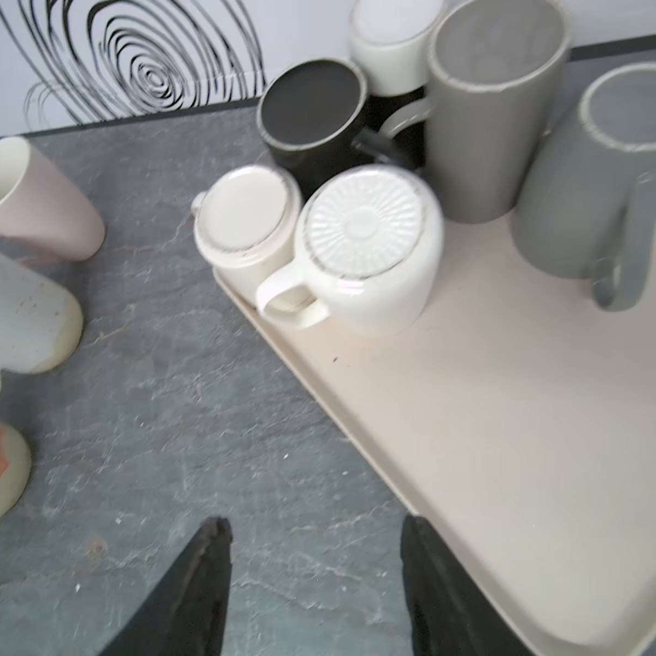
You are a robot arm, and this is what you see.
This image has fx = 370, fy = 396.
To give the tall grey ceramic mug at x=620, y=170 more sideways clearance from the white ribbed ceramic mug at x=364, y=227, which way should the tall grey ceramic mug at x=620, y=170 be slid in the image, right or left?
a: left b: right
b: right
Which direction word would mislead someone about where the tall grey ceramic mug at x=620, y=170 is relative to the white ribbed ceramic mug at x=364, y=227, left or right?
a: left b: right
a: left
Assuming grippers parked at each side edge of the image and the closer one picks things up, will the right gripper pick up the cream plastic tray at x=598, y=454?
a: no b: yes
b: yes
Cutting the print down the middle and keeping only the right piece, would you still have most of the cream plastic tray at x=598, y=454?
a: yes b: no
a: yes
